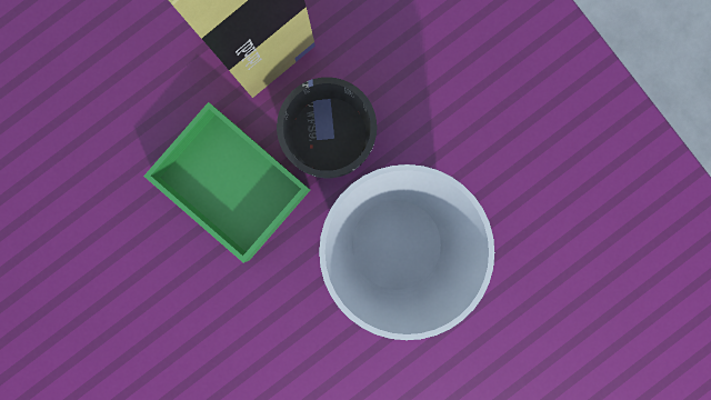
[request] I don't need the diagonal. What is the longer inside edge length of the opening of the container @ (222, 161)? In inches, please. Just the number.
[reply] 3.0
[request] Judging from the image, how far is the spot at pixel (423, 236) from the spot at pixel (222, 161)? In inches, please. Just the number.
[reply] 5.5
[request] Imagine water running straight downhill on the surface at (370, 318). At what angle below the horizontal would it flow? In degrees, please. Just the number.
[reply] 80
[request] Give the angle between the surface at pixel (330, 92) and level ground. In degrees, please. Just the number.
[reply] 85
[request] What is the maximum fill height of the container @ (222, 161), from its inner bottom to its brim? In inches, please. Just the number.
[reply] 0.8
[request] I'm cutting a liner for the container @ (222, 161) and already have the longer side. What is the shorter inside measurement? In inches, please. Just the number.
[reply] 2.2
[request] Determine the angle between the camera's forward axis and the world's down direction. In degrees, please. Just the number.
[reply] 2
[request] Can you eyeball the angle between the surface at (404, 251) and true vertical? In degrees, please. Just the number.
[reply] 90
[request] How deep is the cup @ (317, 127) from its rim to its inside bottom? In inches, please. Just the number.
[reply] 1.4
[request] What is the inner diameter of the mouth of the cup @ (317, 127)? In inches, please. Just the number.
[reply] 2.1
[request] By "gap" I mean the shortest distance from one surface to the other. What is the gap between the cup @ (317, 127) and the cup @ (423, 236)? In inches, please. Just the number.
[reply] 0.6
